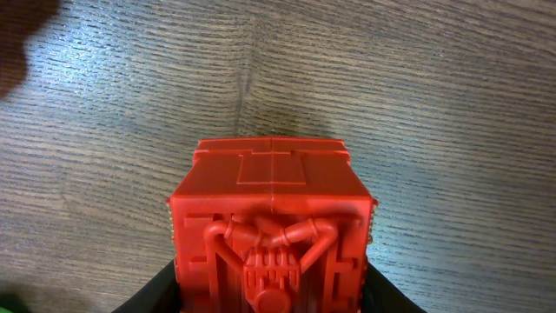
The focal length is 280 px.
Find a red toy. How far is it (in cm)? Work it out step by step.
Location: (271, 201)
Opposite edges: (173, 224), (369, 224)
Size in the image = 369 - 173 = 196 px
True size ~ 4.5 cm
Depth = focal length * true size / size in the image = 280 * 4.5 / 196 = 6.4 cm
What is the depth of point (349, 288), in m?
0.068
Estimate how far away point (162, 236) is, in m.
0.139
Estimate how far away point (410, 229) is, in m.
0.140
